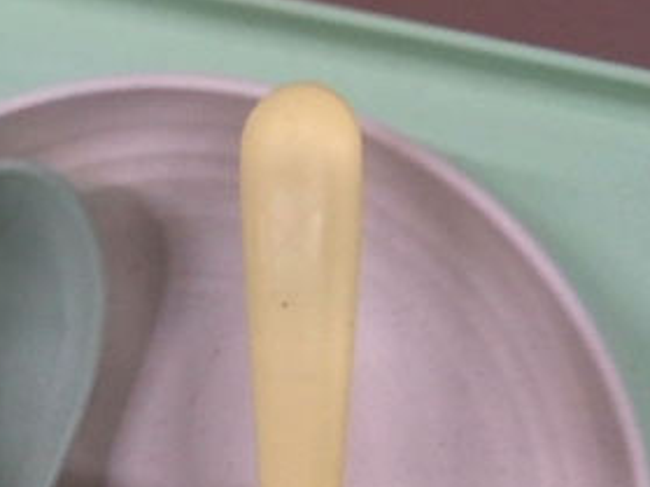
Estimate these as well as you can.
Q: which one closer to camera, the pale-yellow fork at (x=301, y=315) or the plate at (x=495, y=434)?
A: the pale-yellow fork
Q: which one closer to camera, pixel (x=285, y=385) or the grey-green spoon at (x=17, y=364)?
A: pixel (x=285, y=385)
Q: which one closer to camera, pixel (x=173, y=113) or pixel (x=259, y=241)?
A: pixel (x=259, y=241)
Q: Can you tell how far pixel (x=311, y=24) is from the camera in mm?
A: 200 millimetres
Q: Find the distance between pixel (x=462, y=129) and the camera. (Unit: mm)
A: 201 millimetres
